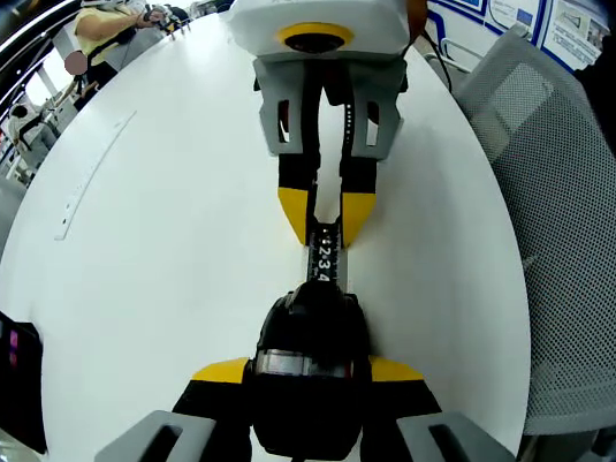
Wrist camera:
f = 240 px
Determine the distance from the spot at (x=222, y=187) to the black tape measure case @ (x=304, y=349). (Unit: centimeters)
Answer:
The actual distance between the spot at (x=222, y=187) and the black tape measure case @ (x=304, y=349) is close to 20.2 cm.
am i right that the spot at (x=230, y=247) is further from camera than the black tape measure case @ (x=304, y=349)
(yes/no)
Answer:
Yes.
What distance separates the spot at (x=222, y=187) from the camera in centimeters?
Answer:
Measured from the camera, the spot at (x=222, y=187) is 23.6 cm away.
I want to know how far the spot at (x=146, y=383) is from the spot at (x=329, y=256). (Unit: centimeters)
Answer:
Straight-line distance, the spot at (x=146, y=383) to the spot at (x=329, y=256): 20.4 cm.
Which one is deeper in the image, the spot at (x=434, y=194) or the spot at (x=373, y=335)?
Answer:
Between the spot at (x=373, y=335) and the spot at (x=434, y=194), the greater distance from the camera belongs to the spot at (x=434, y=194).
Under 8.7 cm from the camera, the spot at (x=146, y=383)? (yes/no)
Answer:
No.
